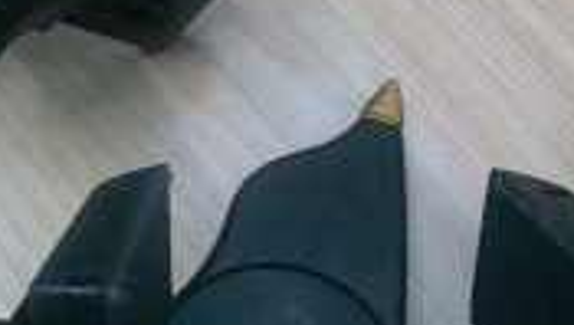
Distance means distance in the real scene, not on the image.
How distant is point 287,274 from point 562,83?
0.097 meters

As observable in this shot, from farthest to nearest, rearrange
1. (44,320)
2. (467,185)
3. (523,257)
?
(467,185), (523,257), (44,320)

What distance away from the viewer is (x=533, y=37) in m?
0.194

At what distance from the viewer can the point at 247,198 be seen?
14.6 cm

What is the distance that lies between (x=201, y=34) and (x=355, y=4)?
0.042m

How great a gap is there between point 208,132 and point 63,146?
0.033 metres

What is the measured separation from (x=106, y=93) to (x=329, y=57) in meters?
0.057

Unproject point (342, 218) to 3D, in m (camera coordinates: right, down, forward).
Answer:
(0.011, 0.011, 0.146)

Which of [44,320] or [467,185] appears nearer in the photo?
[44,320]

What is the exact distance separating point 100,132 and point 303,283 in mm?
63

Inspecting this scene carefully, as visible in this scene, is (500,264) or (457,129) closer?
(500,264)

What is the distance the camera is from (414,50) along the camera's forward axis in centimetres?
18.8

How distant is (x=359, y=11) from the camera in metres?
0.193

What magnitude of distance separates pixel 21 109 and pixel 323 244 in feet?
0.260

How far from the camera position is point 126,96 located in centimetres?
17.1

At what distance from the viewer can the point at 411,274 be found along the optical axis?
0.515 ft

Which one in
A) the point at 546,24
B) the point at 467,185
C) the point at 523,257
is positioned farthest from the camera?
the point at 546,24

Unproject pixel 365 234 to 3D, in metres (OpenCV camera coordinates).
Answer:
(0.016, 0.015, 0.145)

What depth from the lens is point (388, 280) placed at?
0.140 metres

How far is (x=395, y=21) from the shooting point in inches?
7.57

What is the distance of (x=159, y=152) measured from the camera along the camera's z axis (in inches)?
6.47

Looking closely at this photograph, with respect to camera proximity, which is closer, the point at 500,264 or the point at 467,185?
the point at 500,264

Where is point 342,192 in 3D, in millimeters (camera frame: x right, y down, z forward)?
(11, 6, 150)
